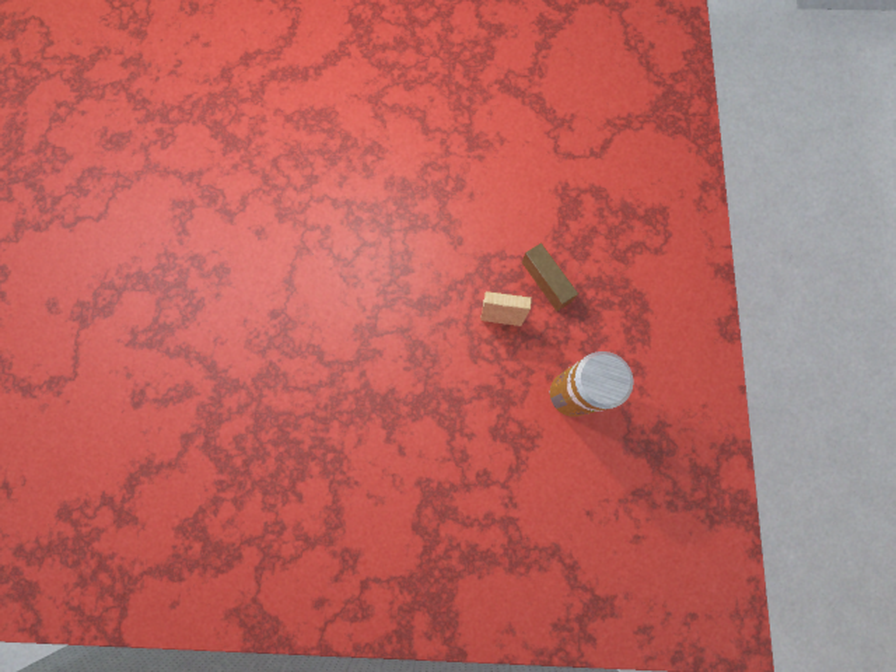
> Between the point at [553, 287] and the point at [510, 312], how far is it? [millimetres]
66
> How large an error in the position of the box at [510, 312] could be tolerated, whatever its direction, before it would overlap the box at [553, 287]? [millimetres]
38
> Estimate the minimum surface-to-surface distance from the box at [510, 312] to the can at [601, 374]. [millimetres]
74
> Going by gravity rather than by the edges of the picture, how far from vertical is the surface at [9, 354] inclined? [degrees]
90
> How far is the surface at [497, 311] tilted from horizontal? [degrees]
89
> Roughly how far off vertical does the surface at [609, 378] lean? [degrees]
90
